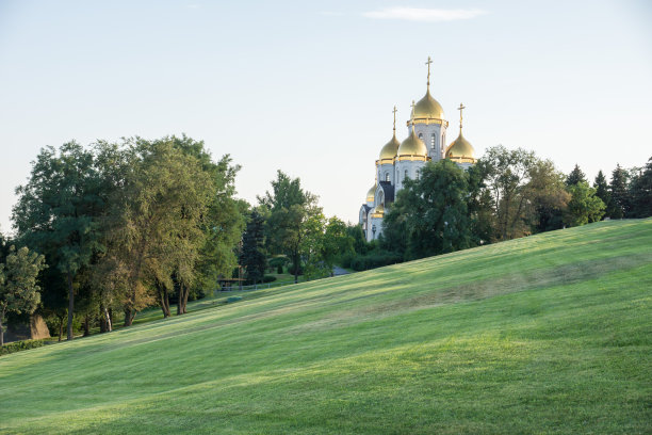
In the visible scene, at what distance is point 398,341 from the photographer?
12.5 m

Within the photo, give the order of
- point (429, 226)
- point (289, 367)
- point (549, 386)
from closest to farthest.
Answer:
point (549, 386)
point (289, 367)
point (429, 226)

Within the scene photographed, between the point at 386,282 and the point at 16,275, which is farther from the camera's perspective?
the point at 16,275

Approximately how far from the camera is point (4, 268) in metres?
41.8

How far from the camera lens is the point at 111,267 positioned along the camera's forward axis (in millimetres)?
39469

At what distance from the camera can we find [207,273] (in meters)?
48.5

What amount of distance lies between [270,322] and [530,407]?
14561mm

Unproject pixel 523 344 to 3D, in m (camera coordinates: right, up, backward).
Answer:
(3.83, -2.47, -9.88)

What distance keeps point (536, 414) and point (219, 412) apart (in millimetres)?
5603

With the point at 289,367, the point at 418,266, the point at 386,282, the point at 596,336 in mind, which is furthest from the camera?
the point at 418,266

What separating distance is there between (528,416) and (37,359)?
2764 centimetres

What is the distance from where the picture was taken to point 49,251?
135ft

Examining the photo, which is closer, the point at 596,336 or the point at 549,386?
the point at 549,386

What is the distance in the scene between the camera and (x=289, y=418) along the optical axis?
848 cm

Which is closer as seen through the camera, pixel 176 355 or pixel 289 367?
pixel 289 367

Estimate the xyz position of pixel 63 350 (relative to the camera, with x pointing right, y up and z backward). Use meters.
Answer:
(-15.18, -7.66, -29.47)

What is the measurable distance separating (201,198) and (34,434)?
108 feet

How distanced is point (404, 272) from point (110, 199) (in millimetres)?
24955

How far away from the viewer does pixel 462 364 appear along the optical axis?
9.45 m

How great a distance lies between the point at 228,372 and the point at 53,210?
33.2 m

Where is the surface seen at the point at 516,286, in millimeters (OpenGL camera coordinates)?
(6473, -2339, -17359)

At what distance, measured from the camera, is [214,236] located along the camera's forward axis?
49.9 metres

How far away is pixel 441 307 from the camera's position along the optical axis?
16156 mm
